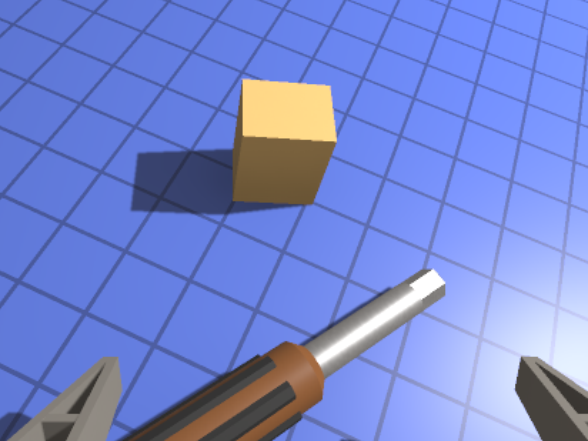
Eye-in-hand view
From the lens, the block at pixel (281, 142) is about 5.8 inches away.
From the lens, the spot at pixel (440, 234) is about 7.1 inches away.
From the lens, the screwdriver at pixel (233, 420) is about 4.8 inches away.
From the lens, the spot at pixel (87, 0) is about 8.2 inches away.
From the lens, the spot at pixel (260, 366) is about 5.2 inches away.
From the lens, the spot at pixel (264, 54) is about 8.2 inches away.
The depth of the spot at pixel (184, 179) is 6.9 inches.
